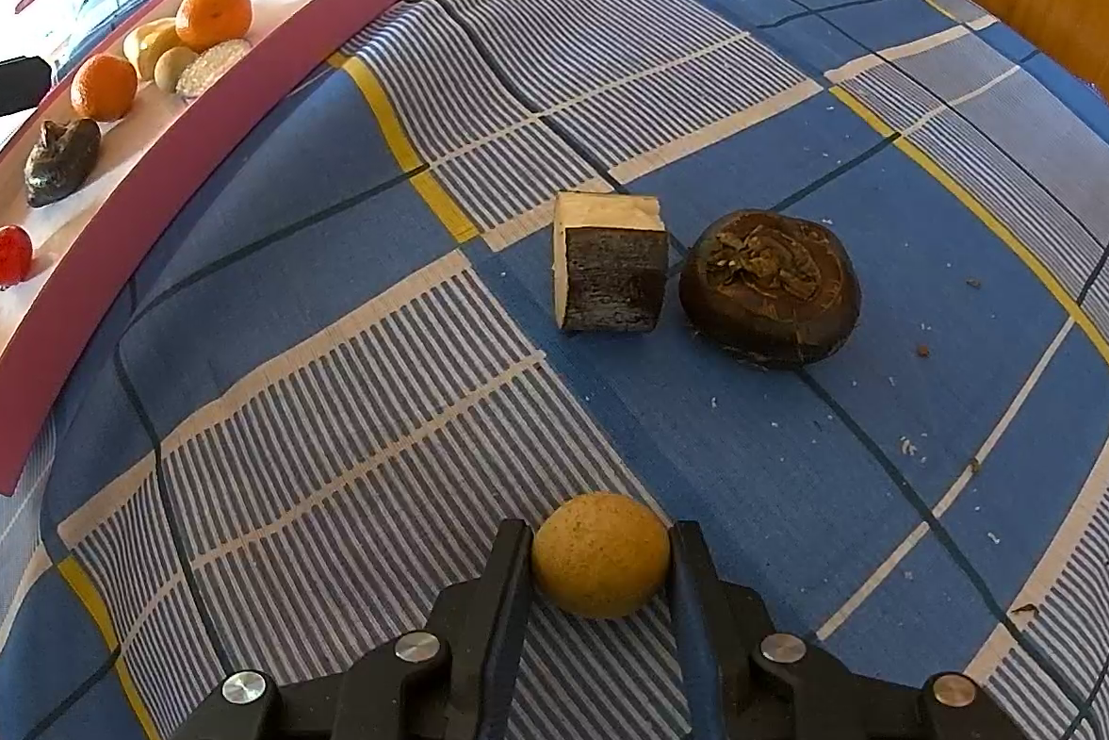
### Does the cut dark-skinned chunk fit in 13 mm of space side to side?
no

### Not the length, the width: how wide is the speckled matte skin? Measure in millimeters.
26

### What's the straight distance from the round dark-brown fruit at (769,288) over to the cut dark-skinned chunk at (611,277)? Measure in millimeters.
37

